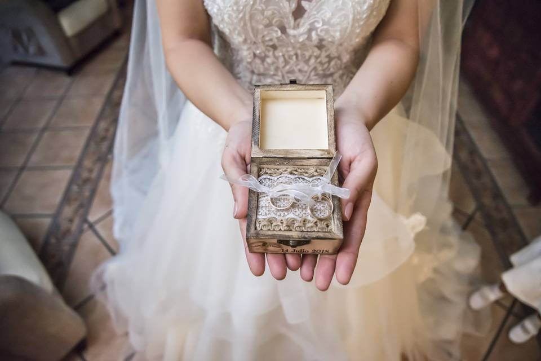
Input: I'd like the distance from the camera to the spot at pixel (178,3). In inches, please. A rough figure will do. Reply in plain English.
Output: 23 inches from the camera.
Input: Compare the depth of the white ribbon bow and the open box lid. Which is farther? Reply in plain English.
Output: That's the open box lid.
Input: How far is the wooden ring box from me, looking through this camera? In inches, please. A rough figure will do. Reply in plain English.
Output: Maybe 19 inches.
Input: When you look at this photo, can you tell me which of the two, the spot at pixel (410,146) or the spot at pixel (237,17), is positioned farther away from the camera that took it? Reply in plain English.
Output: The spot at pixel (410,146) is further.
Input: I'd like the distance from the camera to the spot at pixel (169,34). In inches, please. A rough figure will do. Reply in plain English.
Output: Its depth is about 24 inches.
Input: How much distance lies between the open box lid near (293,121) and the wooden ring box near (293,153), point to point? In inches, please. A rough figure will do. Reply in plain English.
Output: My estimate is 2 inches.
